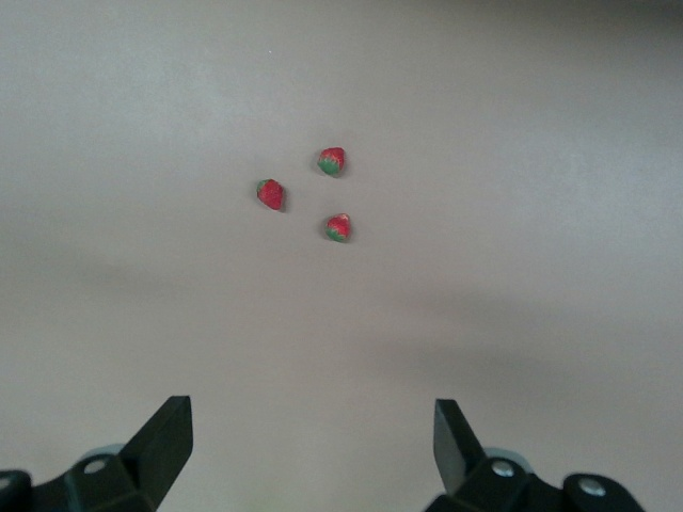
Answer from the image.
distance from fingertips to the strawberry at (331, 160)? [inches] Tell me briefly. Approximately 15.1 inches.
